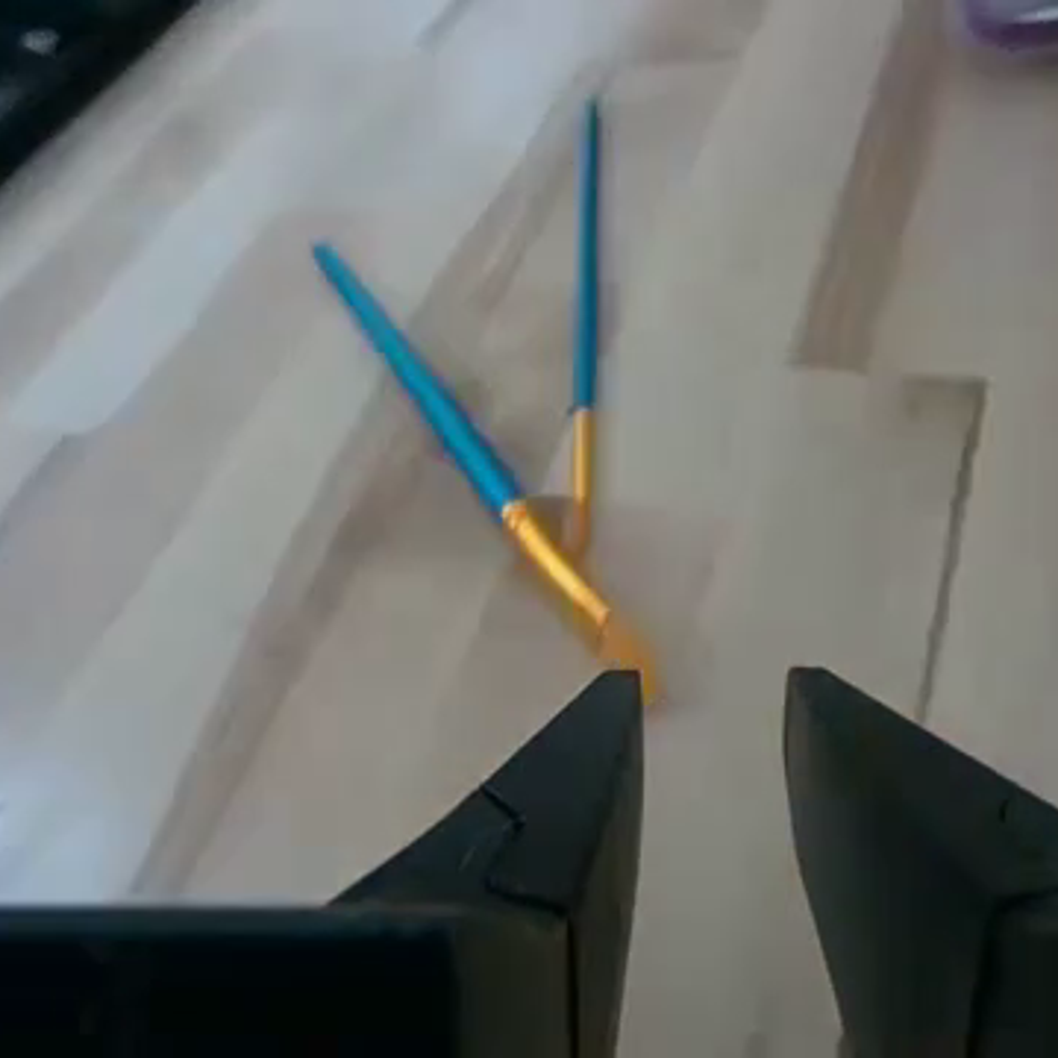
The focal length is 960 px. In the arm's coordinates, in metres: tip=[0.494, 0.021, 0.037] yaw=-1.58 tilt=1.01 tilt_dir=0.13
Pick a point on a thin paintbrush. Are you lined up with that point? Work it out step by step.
Thin paintbrush: at (615, 645)
Where the gripper would land if it went straight down: (766, 858)
Gap right in the picture ≈ -0.024 m
Gap up in the picture ≈ 0.042 m
Picture right, in the arm's axes = (cos(yaw), sin(yaw)) = (cos(-1.58), sin(-1.58)) = (-0.009, -1.000)
Picture up, in the arm's axes = (-sin(yaw), cos(yaw)) = (1.000, -0.009)
Move = gap right × picture right + gap up × picture up = -0.024 × (-0.009, -1.000) + 0.042 × (1.000, -0.009) = (0.042, 0.024) m
Target = tip + move = (0.494, 0.021) + (0.042, 0.024) = (0.536, 0.045) m
Distance to move = √(0.042² + 0.024²) = 0.048 m
Lined up (within 0.02 m)? 0.048 ≥ 0.02, so no
